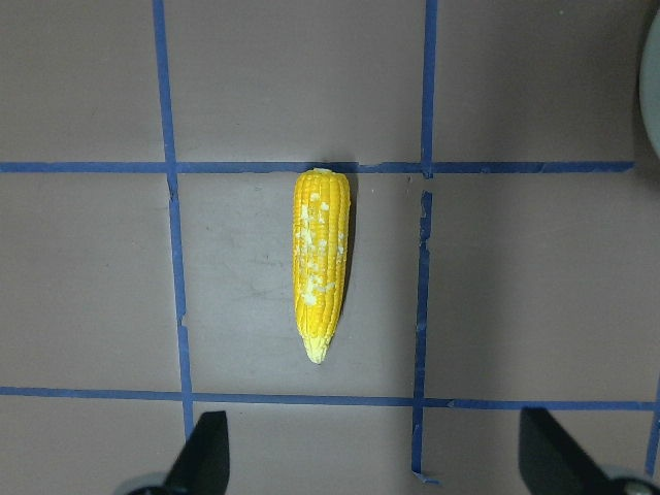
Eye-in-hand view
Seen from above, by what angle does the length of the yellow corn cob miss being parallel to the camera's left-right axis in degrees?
88°.
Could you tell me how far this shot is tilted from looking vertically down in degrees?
14°.
